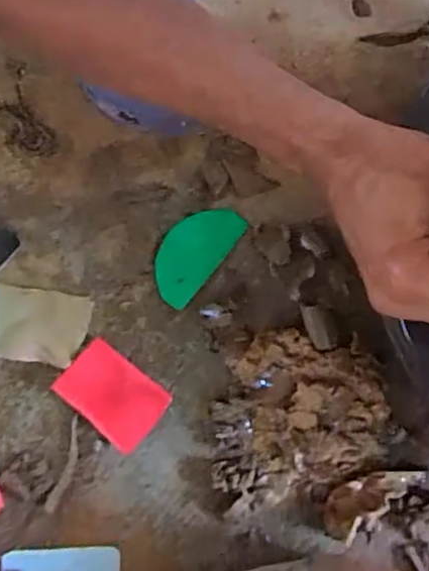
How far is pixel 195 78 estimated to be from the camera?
30.3 cm

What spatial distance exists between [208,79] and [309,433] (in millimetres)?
250

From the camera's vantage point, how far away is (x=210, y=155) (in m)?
0.47

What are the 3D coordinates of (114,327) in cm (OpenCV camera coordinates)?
(-7.1, 2.7, 46.2)

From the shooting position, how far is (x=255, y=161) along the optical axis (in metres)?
0.46

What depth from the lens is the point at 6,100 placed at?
482 mm

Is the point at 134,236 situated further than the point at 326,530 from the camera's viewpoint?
Yes

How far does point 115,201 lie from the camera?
47.5cm

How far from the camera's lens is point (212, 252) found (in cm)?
46.5

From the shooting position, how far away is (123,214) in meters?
0.47

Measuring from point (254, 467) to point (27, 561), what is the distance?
0.515ft

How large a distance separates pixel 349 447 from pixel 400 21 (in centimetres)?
34.7

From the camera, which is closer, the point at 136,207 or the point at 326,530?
the point at 326,530

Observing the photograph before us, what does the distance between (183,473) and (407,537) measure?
0.16 metres

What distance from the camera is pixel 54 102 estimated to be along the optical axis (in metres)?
0.48

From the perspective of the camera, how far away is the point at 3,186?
1.571ft

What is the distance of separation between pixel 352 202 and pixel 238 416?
0.21 meters

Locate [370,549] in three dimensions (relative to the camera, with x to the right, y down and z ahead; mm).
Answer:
(109, 175, 435)

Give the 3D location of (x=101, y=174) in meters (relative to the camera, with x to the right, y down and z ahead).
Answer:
(-0.088, -0.091, 0.477)

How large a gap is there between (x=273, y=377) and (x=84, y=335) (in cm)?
14.1
